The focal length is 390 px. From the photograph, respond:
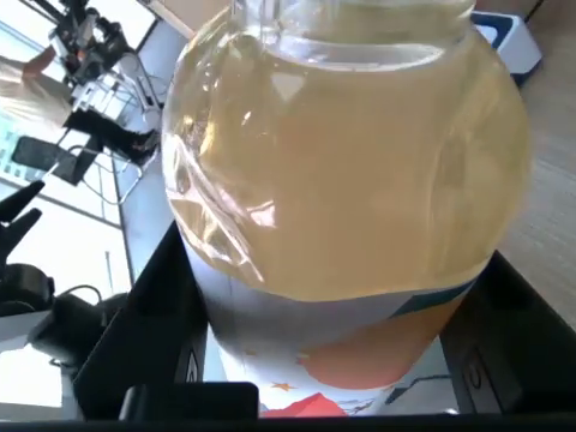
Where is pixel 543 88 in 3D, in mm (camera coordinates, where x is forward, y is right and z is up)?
(416, 265, 133)

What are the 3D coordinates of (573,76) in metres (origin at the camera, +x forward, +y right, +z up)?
(0.399, 0.284, 0.140)

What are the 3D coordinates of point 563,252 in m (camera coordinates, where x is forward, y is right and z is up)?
(0.337, 0.231, -0.031)

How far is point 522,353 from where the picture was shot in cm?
7.3

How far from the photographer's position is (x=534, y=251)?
0.353 meters

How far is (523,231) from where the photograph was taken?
366 mm

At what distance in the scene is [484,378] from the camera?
8.0cm

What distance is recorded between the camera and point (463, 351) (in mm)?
90

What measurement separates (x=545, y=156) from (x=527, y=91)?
8.9 cm

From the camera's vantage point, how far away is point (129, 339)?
74 millimetres

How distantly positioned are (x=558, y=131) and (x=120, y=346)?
44.0 centimetres

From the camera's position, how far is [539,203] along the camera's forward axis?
0.368 meters

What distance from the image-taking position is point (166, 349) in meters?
0.073

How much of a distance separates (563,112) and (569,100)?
14 millimetres

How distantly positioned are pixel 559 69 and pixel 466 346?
44.2cm

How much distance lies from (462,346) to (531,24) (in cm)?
50.6

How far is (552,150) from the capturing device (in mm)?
380
